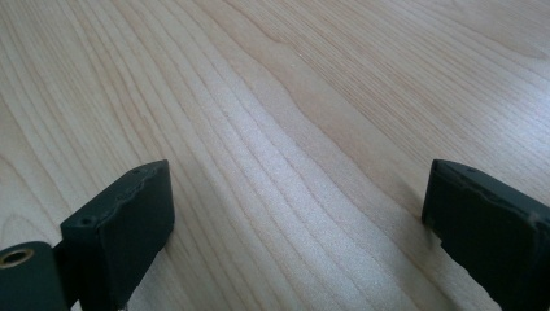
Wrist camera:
Is the spot at (313, 103) more distant from the camera than 6 centimeters? Yes
farther from camera: the spot at (298, 252) than the spot at (182, 126)? No
How far does the camera sit from the spot at (197, 163) in cm? Leave out the unit. 10.8
depth from camera for the spot at (232, 218)
(in cm) Leave out the unit. 9.8
Looking at this photo, what's the depth of the spot at (418, 272) in cm? Leave out the unit. 9.0
Given 20 centimeters, is the spot at (199, 140) nearer the camera than that? Yes
